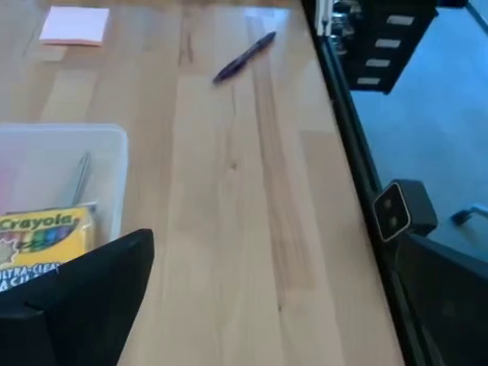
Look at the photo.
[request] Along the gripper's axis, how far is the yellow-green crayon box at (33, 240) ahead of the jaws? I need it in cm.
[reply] 11.7
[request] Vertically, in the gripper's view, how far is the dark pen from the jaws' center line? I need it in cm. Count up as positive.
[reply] 5.2
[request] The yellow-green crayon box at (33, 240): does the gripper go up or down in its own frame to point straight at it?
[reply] down
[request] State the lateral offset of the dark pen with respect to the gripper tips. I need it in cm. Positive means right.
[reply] -3.4
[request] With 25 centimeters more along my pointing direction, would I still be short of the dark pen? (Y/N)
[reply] Y
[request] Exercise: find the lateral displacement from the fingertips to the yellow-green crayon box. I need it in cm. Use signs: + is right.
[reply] -16.4
